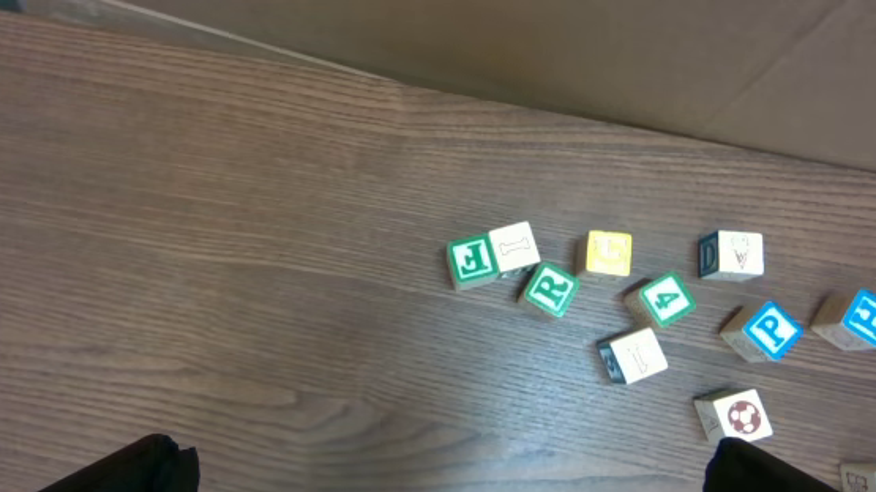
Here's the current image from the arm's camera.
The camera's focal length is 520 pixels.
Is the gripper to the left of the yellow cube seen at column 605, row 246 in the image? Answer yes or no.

yes

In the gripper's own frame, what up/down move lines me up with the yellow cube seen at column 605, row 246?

down 61 mm

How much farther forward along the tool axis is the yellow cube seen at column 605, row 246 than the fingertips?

261 mm

